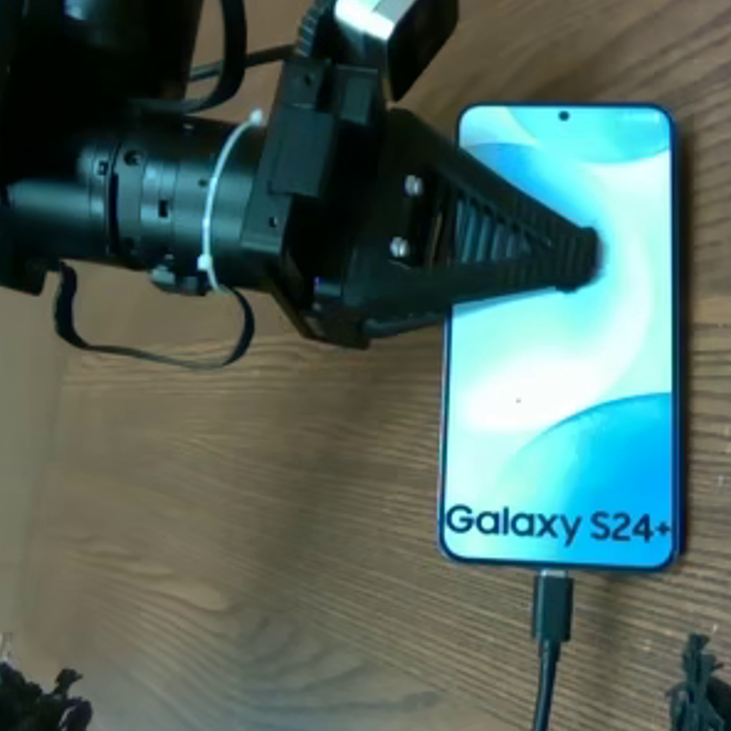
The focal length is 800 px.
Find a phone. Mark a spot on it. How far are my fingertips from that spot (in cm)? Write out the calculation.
Where the fingertips would meet: pixel (369, 715), depth: about 9.5 cm
Phone: pixel (561, 359), depth: about 26.5 cm
Ahead = object depth - fingertip depth = 26.5 - 9.5 = 17.0 cm
Right of the fingertips: about 6.3 cm
Down from the fingertips: about -5.5 cm
Total distance = sqrt(ahead^2 + right^2 + down^2) = sqrt(17.0^2 + 6.3^2 + (-5.5)^2) = 18.9 cm
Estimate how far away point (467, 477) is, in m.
0.265
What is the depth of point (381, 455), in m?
0.391
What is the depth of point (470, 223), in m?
0.260
